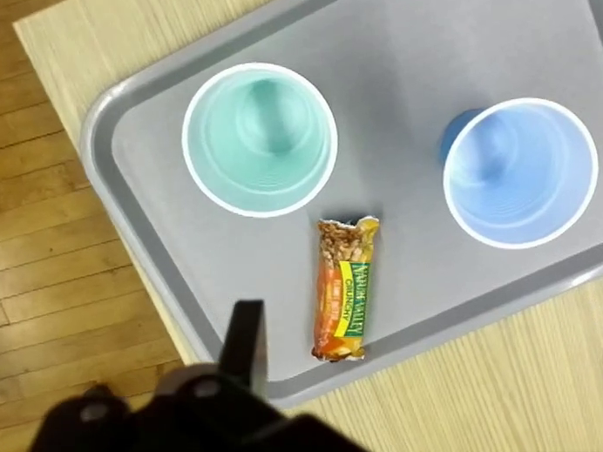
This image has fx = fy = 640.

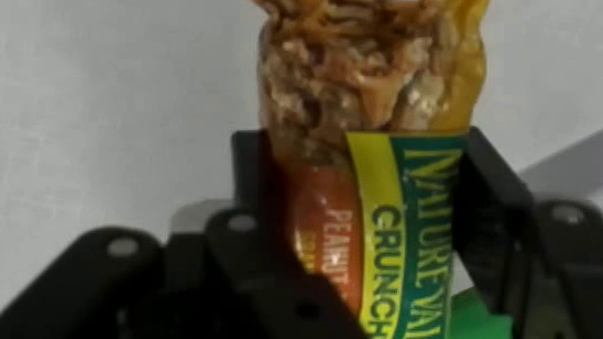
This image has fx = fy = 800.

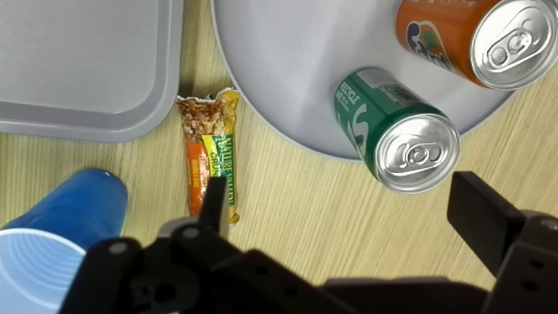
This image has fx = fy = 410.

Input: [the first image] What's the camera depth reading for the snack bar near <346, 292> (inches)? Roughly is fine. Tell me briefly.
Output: Roughly 20 inches from the viewpoint.
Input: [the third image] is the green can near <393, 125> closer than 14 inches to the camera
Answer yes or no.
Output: yes
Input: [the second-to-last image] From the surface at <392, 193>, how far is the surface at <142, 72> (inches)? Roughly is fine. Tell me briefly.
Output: Roughly 4 inches.
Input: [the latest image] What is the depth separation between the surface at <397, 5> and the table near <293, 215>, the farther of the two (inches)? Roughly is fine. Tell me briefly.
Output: The gap is 3 inches.
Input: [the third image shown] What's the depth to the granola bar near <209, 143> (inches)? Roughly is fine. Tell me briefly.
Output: I'd say 13 inches.
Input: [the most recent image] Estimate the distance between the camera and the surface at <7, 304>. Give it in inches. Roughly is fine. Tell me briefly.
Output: 11 inches.
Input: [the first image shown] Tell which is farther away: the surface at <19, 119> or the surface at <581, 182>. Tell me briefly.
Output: I'd go with the surface at <19, 119>.
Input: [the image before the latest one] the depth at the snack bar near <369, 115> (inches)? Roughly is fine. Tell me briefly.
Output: About 6 inches from the camera.
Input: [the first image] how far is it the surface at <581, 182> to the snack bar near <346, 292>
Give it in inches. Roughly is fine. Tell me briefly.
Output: That's roughly 8 inches.
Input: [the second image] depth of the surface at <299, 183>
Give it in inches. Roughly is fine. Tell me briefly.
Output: I'd say 6 inches.
